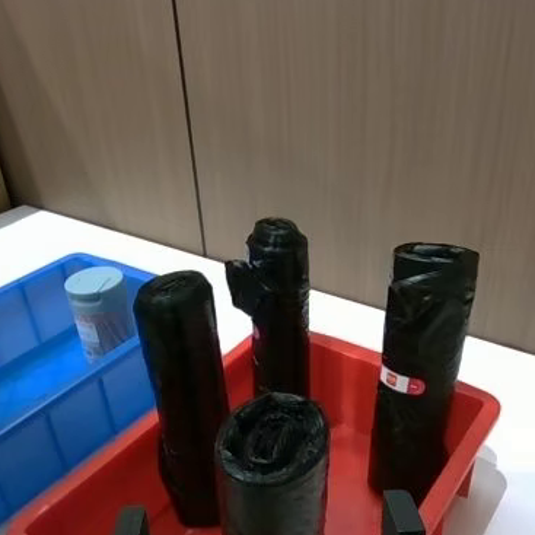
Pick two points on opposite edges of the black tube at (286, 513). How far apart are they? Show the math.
Physical size ≈ 3.7 cm
Opposite edges: (220, 513), (324, 513)
Apparent size = 324 - 220 = 104 px
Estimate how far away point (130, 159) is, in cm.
69.4
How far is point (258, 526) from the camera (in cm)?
19.8
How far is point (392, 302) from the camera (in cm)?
31.1
